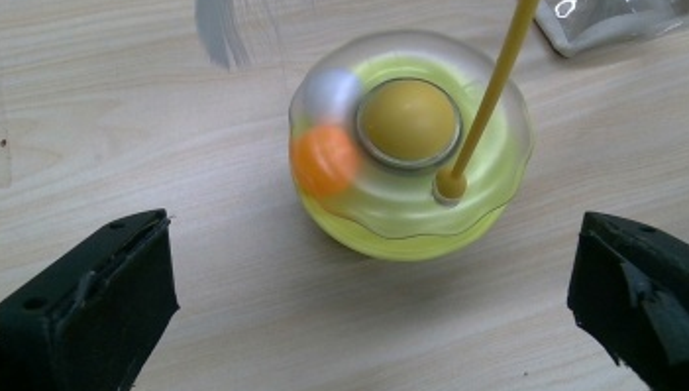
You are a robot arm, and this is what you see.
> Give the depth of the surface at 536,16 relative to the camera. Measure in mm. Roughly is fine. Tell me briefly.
Roughly 239 mm from the viewpoint.
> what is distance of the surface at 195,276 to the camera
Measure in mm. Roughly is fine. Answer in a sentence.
It's 183 mm away.
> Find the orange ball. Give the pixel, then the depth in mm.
324,158, 149 mm
